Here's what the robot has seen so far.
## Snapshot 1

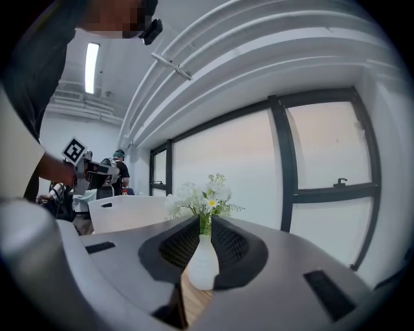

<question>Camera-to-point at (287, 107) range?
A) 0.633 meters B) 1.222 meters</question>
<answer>A)</answer>
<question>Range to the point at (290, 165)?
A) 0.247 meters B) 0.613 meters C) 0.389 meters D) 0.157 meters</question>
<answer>B)</answer>
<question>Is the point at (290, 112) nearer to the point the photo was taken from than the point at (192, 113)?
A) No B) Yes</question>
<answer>B)</answer>
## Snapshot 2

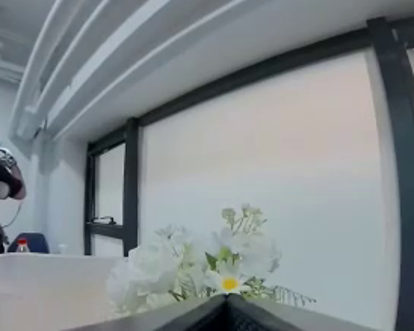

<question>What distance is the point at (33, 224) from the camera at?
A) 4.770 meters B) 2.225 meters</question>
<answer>B)</answer>
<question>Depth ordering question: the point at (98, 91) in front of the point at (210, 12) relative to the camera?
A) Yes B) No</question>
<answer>B)</answer>
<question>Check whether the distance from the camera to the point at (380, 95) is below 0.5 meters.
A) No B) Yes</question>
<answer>A)</answer>
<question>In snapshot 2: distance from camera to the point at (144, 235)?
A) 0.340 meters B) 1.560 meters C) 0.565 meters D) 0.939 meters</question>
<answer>B)</answer>
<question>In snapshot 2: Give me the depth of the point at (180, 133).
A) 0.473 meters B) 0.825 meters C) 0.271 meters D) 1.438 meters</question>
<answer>D)</answer>
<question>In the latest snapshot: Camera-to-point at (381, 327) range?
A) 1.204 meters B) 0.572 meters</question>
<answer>B)</answer>
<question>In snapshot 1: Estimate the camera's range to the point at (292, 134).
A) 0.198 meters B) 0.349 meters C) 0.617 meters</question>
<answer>C)</answer>
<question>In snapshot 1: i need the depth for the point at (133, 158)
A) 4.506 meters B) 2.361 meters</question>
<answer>B)</answer>
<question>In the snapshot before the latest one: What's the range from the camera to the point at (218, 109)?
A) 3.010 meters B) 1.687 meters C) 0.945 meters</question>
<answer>C)</answer>
